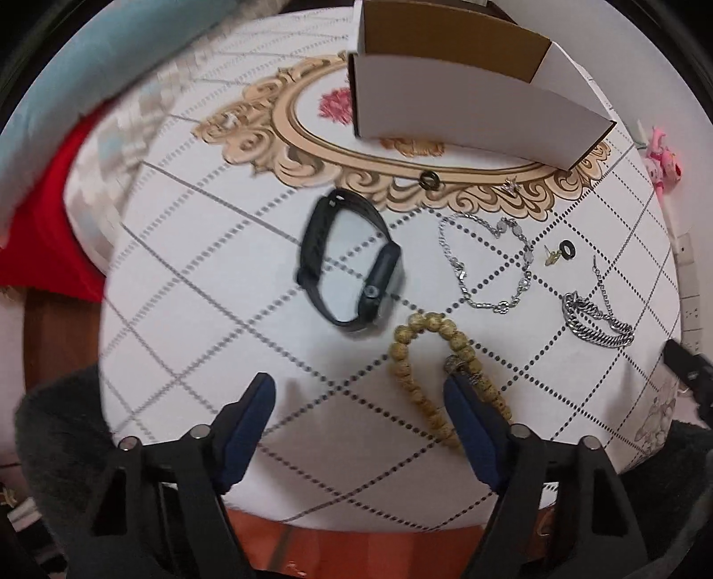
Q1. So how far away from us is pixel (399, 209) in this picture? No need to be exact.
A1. 15 cm

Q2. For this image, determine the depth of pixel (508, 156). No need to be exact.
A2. 16 cm

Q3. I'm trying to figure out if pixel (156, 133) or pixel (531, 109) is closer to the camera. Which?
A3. pixel (531, 109)

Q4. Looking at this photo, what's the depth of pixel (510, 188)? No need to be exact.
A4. 15 cm

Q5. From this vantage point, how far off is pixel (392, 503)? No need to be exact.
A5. 13 cm

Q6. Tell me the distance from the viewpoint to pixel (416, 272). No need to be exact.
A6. 15 cm

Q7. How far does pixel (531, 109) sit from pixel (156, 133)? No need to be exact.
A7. 32 cm

